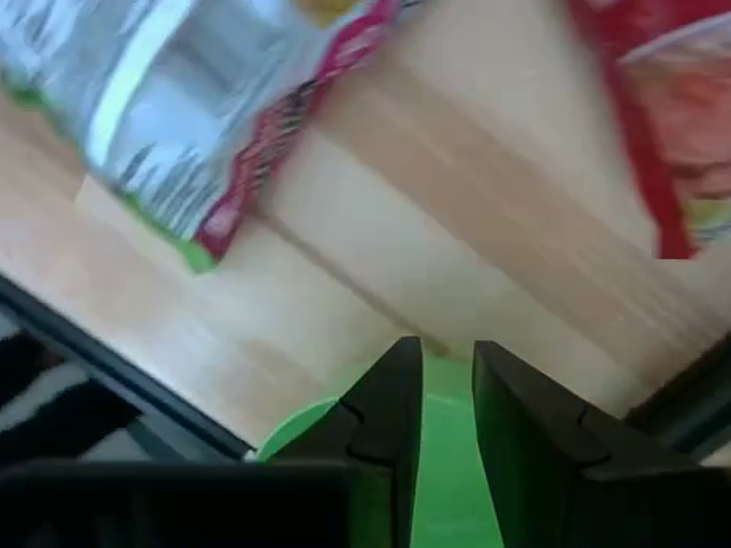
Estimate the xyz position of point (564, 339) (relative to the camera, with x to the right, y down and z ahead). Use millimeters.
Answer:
(77, 25, 190)

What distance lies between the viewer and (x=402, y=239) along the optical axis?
190 mm

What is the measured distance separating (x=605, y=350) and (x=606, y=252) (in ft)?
0.132

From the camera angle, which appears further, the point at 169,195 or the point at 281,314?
the point at 281,314

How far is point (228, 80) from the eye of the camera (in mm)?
142

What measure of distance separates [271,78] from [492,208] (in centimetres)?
8.5

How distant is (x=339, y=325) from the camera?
8.27 inches

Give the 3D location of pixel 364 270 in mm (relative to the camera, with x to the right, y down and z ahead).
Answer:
(0, -1, 198)

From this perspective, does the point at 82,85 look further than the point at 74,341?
No

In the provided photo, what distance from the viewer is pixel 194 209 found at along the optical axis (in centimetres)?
17.4

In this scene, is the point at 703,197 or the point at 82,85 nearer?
the point at 703,197

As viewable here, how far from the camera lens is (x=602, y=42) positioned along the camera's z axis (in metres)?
0.131

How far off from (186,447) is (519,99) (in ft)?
0.703

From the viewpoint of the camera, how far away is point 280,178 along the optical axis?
19.1 centimetres

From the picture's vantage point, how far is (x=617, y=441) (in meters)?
0.061

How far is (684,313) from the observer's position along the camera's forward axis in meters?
0.176

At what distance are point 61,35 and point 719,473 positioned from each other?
175 mm
